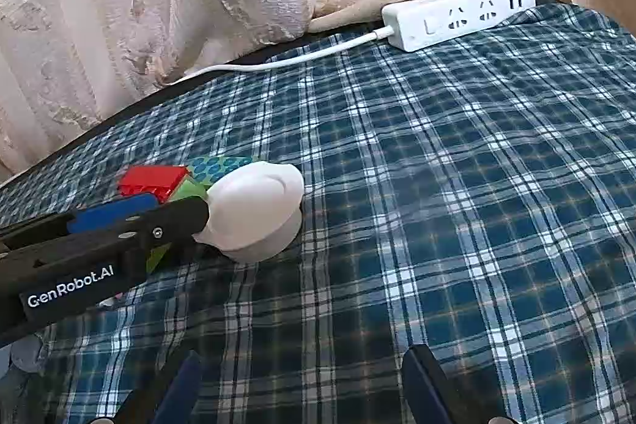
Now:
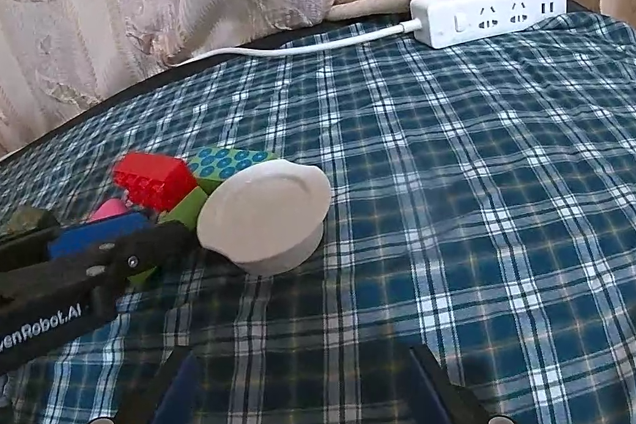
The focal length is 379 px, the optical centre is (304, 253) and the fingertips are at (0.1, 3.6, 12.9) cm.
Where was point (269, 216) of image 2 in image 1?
[253, 211]
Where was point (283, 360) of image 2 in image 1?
[267, 333]
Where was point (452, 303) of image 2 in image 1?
[414, 274]
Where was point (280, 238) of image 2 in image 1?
[261, 226]
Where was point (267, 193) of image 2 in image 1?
[251, 191]
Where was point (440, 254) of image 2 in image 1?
[404, 233]
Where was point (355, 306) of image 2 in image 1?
[329, 283]
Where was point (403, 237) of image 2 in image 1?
[372, 222]
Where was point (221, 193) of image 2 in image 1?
[211, 194]
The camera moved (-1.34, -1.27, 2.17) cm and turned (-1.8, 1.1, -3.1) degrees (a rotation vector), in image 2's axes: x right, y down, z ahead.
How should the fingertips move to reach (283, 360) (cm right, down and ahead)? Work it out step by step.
Match in image 1: (267, 333)
Lens distortion: small
With the camera's turn undone = (267, 333) rotated by (1.8, -1.1, 3.1) degrees = (256, 319)
Parallax in y = 319 - 360 = -41 px
Pixels from centre = 319 - 253 = 66 px
Depth = (focal length * move down - pixels from centre * move ahead) / parallax = (379 * (-1.27) - 66 * 2.17) / (-41) = (-481.33 - 143.22) / (-41) = -624.55 / (-41) = 15.2 cm
Right of the camera = (x - centre x) * depth / focal length = (283 - 304) * 15.2 / 379 = -0.8 cm
Down from the camera = (y - centre y) * depth / focal length = (360 - 253) * 15.2 / 379 = 4.3 cm
From the fingertips = (right, down, depth) - fingertips = (-0.8, 4.3, 15.2) - (0.1, 3.6, 12.9) = (-0.9, 0.7, 2.3) cm
Is that point where the fingertips would close? no
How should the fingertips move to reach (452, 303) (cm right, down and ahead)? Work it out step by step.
Match in image 1: (414, 274)
Lens distortion: too large to triangulate
Depth by eye ≈ 14.1 cm
Right of the camera ≈ 5.9 cm
Down from the camera ≈ 2.0 cm
From the fingertips = (right, down, depth) - fingertips = (5.9, 2.0, 14.1) - (0.1, 3.6, 12.9) = (5.8, -1.6, 1.2) cm
Is that point where the fingertips would close? no
